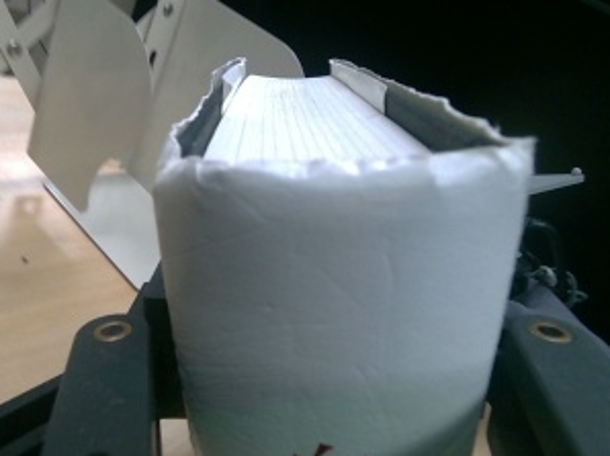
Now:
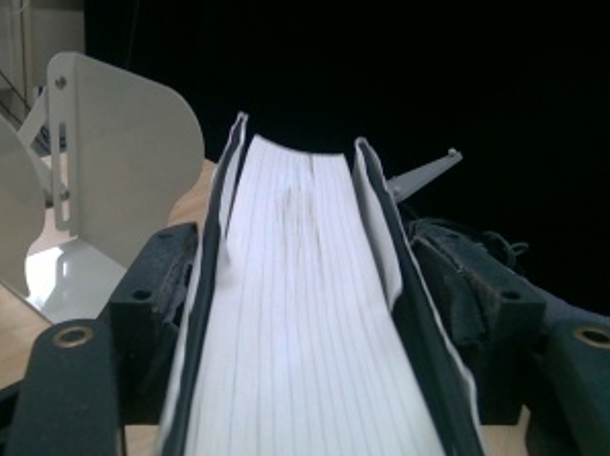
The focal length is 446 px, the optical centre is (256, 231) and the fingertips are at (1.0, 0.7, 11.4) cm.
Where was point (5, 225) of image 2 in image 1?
[72, 140]
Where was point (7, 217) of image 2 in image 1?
[76, 132]
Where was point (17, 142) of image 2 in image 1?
[137, 49]
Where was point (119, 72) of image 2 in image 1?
[226, 11]
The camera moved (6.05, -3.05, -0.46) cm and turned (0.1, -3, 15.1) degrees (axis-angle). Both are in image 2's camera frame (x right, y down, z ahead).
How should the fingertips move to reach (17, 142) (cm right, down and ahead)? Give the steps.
In image 1: (137, 49)
Lens distortion: small
With the camera's turn undone = (137, 49) rotated by (-0.1, 3, -15.1) degrees = (119, 86)
Parallax in x = 119 − 17 = 102 px
Pixels from centre = 119 − 256 = -137 px
Depth = (focal length × move right − pixels from centre × move ahead) ÷ parallax = (446 × 6.05 − (-137) × (-0.46)) ÷ 102 = (2698.3 − 63.02) ÷ 102 = 2635.28 ÷ 102 = 25.8 cm
Right of the camera = (x − centre x) × depth ÷ focal length = (17 − 256) × 25.8 ÷ 446 = -13.8 cm
Down from the camera = (y − centre y) × depth ÷ focal length = (142 − 231) × 25.8 ÷ 446 = -5.1 cm
Offset = (right, down, depth) − fingertips = (-13.8, -5.1, 25.8) − (1.0, 0.7, 11.4) = (-14.8, -5.8, 14.4) cm
If I closed now, would that point be between the fingertips? no
